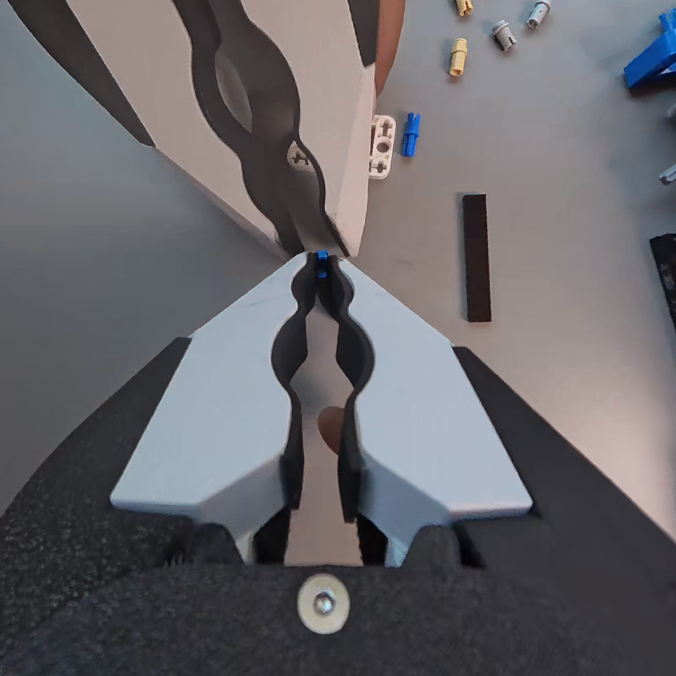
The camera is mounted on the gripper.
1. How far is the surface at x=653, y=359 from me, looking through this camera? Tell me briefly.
0.163 m from the camera.
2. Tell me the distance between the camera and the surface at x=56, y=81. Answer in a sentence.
I'd estimate 0.166 m.
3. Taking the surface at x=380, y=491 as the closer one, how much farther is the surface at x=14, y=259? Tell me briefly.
0.096 m, approximately.
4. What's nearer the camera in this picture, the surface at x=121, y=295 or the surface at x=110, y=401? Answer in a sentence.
The surface at x=110, y=401 is closer.
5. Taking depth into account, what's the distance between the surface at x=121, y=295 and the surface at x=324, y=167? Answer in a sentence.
That's roughly 0.099 m.
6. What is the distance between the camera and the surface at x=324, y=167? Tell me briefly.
Roughly 0.123 m.
